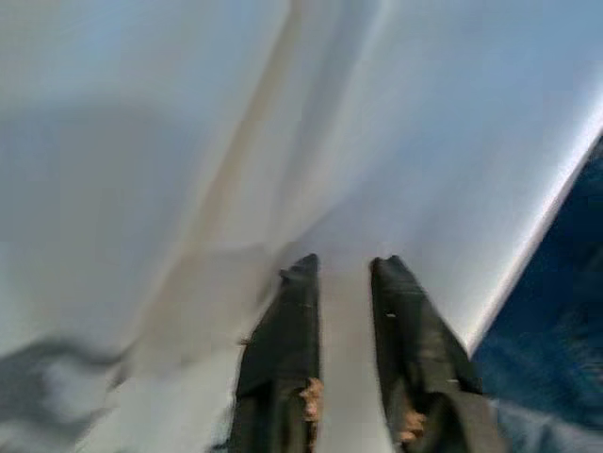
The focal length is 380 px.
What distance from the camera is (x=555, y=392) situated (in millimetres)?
340

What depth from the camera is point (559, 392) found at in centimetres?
33.9

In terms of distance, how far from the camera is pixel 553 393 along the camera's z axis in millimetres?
340
